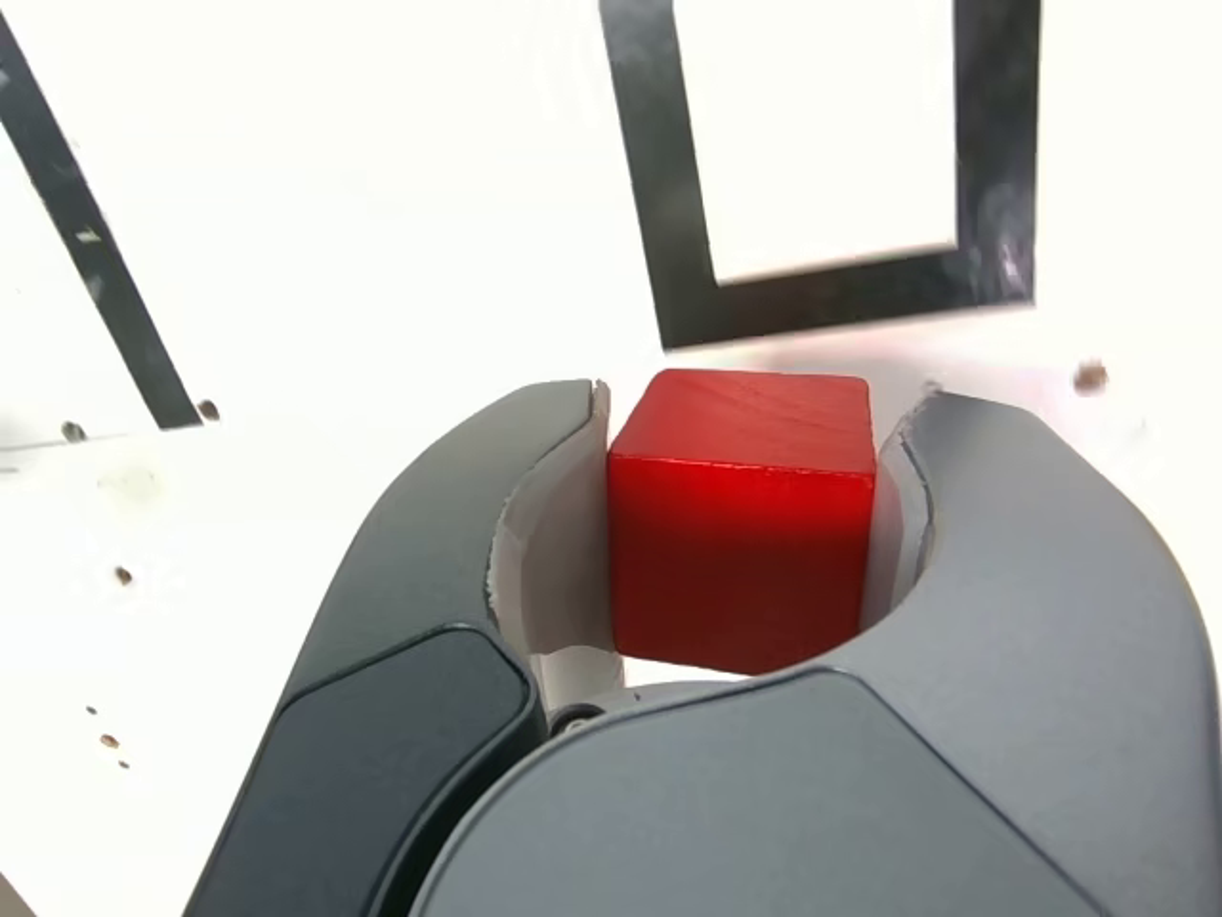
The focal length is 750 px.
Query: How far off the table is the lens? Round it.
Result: approx. 8 in
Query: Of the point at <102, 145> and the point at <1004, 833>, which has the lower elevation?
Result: the point at <102, 145>
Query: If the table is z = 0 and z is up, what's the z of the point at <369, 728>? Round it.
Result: approx. 6 in
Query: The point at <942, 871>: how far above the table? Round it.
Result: approx. 7 in
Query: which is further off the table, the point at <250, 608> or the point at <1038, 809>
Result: the point at <1038, 809>
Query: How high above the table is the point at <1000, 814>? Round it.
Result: approx. 7 in
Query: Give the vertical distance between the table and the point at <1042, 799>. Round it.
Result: approx. 6 in
